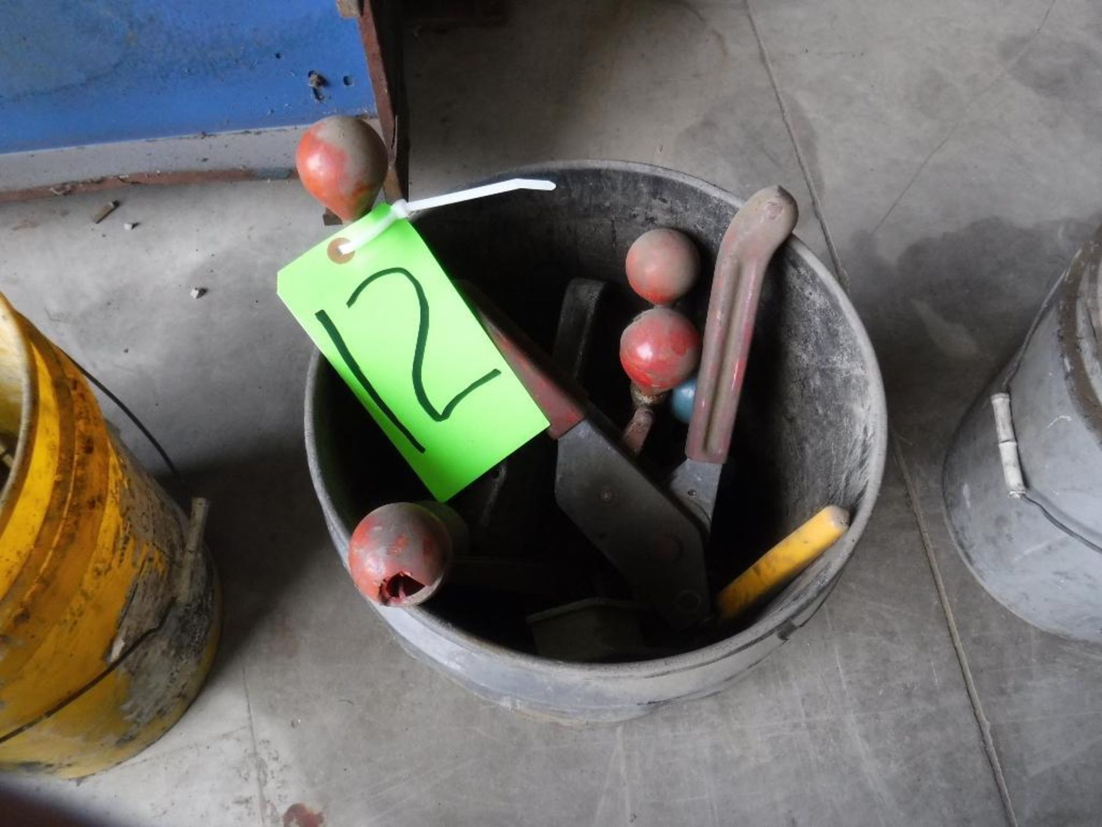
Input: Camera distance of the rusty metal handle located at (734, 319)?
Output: 582 mm.
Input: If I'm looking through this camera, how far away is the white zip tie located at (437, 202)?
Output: 570 mm.
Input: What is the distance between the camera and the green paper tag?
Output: 584 mm.
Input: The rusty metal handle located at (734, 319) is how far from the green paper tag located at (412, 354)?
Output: 149 mm.
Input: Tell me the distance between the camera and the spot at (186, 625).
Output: 707 mm.
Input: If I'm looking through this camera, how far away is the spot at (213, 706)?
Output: 748 mm.
